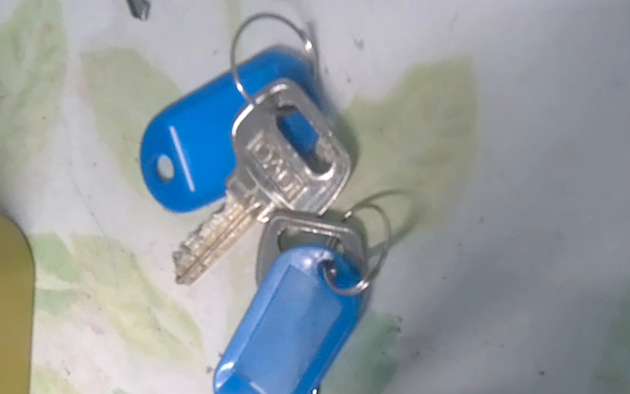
The image puts the surface at <451, 321> at a depth of 0.099 m.
The additional distance from the camera to the surface at <31, 174>, beyond the surface at <327, 242>, is 0.039 m.
The distance between the lens and the surface at <126, 15> is 0.133 m.
The estimated depth of the surface at <271, 66> from the camera is 0.113 m.
From the lens, the surface at <350, 107> is about 0.108 m away.
In the real scene, the surface at <327, 242> and the surface at <31, 174> are separated by 0.089 m, point to point.
